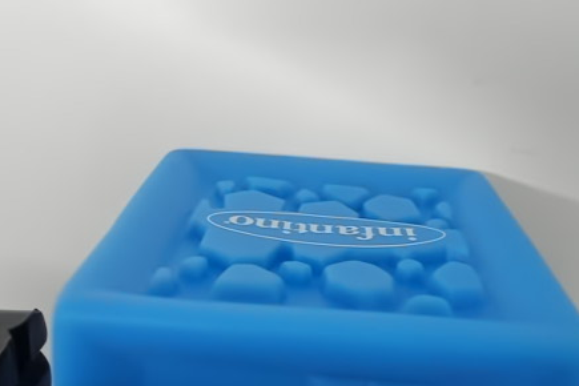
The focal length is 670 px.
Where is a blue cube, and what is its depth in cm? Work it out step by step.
Position in the image: (278, 313)
Opposite edges: (57, 311), (575, 311)
Apparent span = 575 - 57 = 518 px
Actual span ≈ 5.5 cm
Depth = focal length · actual span / apparent span = 670 · 5.5 / 518 = 7.1 cm
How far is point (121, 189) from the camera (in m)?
0.118
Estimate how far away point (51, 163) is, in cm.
11.6
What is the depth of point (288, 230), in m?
0.087
